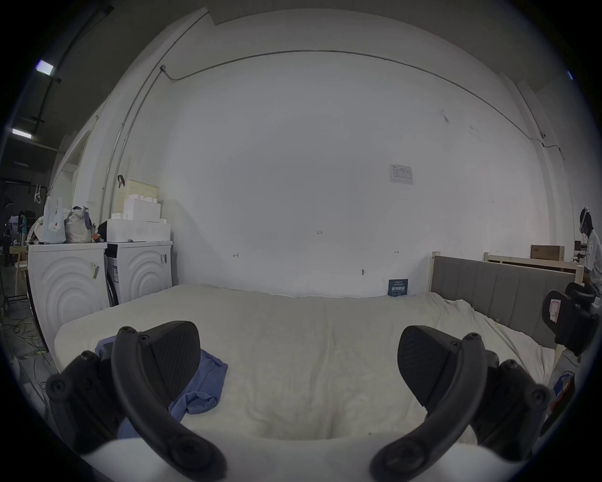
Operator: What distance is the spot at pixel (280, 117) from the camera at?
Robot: 1.30 meters
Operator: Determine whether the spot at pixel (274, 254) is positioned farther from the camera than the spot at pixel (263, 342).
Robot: Yep
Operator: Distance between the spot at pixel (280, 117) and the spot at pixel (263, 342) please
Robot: 1.63 meters
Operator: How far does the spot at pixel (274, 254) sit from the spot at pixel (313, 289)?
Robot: 0.39 meters
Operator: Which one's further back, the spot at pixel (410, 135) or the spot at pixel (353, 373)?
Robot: The spot at pixel (410, 135)
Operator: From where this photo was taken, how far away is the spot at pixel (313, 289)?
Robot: 1.28 meters
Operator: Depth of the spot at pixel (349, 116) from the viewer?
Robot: 1.26 meters
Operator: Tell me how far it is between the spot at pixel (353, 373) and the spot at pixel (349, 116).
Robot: 1.72 meters
